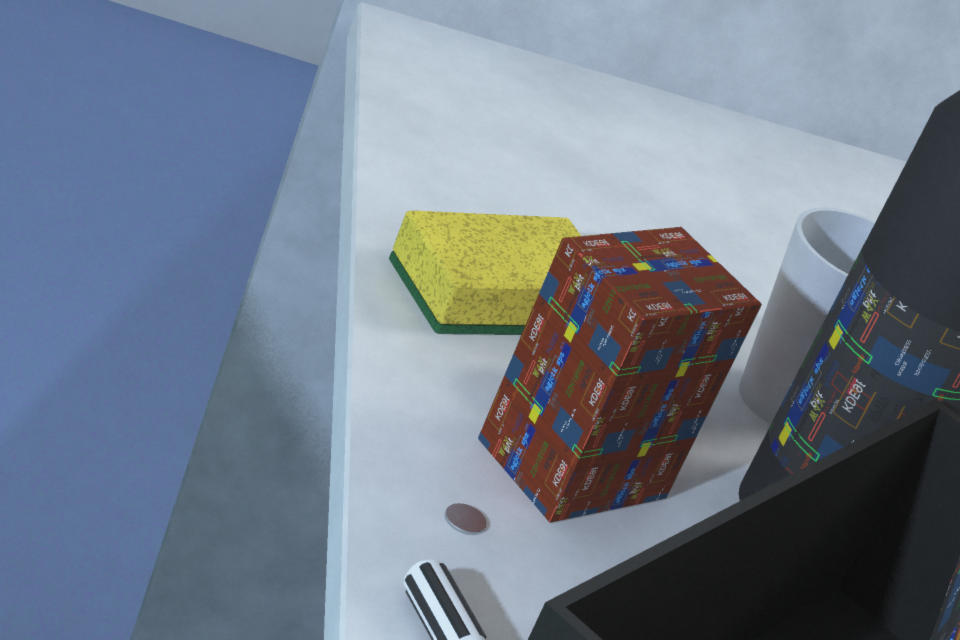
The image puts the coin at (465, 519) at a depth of 98.0 cm.
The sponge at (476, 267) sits 110.9 cm from the camera.
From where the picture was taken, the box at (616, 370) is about 95.4 cm away.
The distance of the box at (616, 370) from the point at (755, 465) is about 14.5 cm.
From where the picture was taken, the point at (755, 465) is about 106.4 cm away.
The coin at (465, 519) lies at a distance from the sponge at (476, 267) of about 17.9 cm.
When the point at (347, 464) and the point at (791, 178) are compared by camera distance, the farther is the point at (791, 178).
